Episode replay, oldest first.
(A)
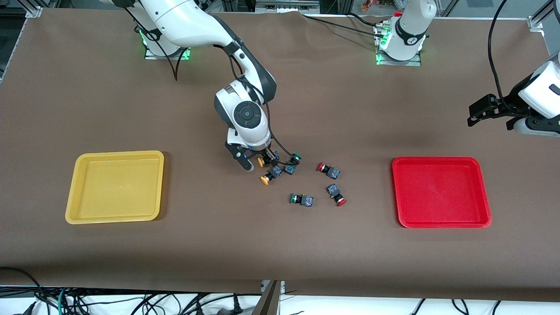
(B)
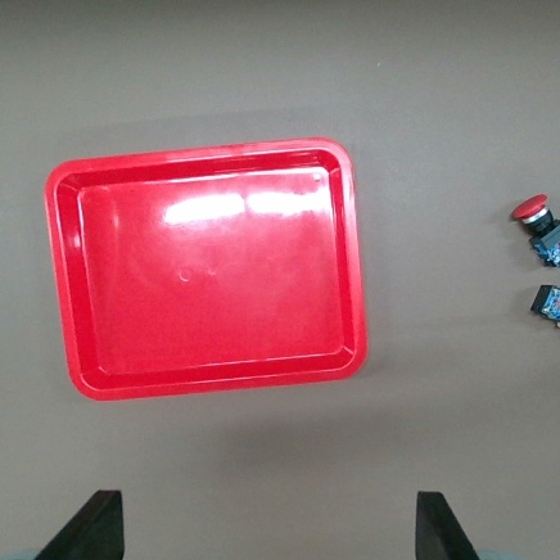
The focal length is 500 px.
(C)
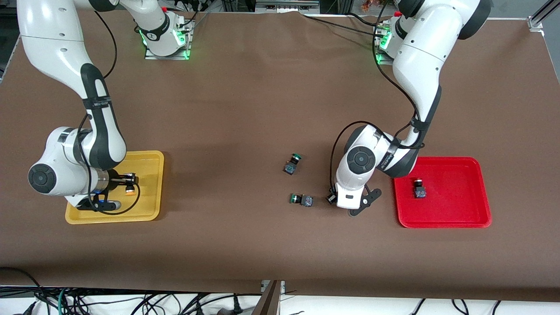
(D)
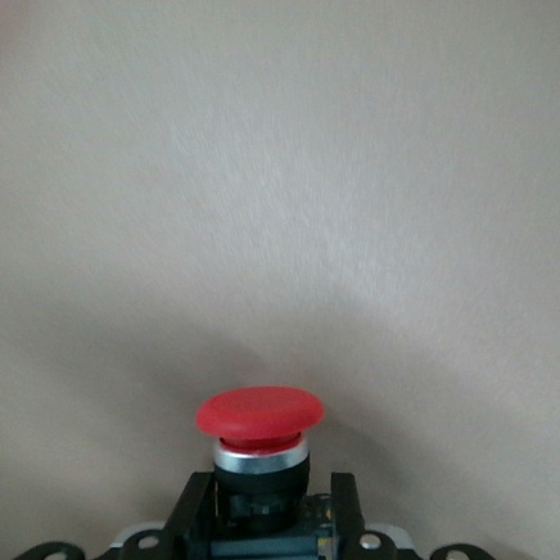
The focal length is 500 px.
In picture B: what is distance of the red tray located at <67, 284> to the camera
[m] Roughly 0.541 m.
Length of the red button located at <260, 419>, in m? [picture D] around 0.036 m
